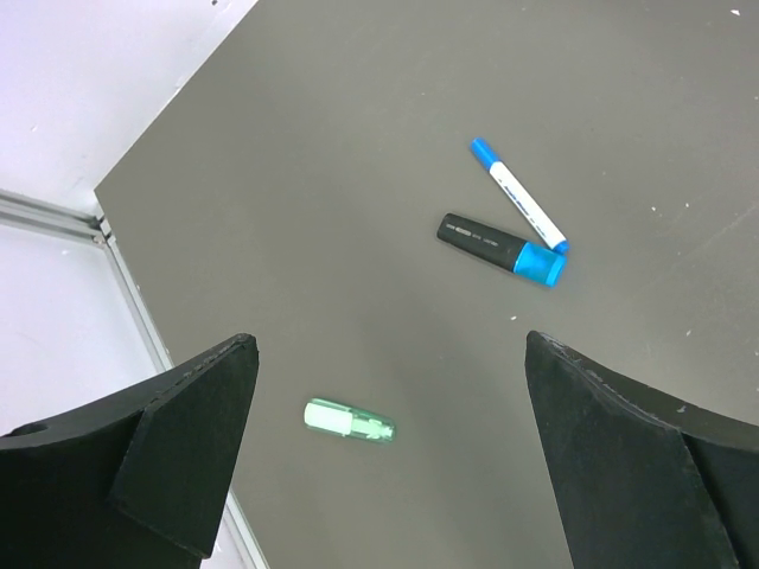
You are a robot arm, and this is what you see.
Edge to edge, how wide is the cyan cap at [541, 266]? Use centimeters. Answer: Approximately 3.2cm.
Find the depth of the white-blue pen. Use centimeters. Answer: Approximately 38.7cm.
